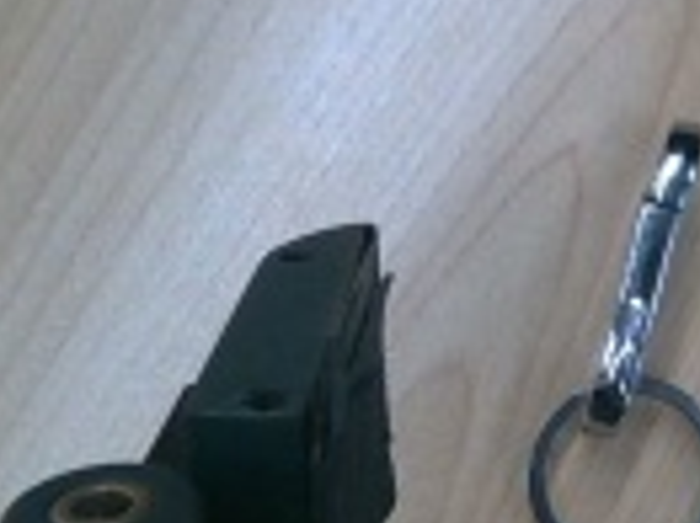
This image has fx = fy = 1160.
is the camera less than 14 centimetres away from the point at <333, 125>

no

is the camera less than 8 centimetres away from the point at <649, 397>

no

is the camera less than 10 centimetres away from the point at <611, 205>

no

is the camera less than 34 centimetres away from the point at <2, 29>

yes

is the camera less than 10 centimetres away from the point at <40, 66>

no

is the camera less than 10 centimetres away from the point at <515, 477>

no

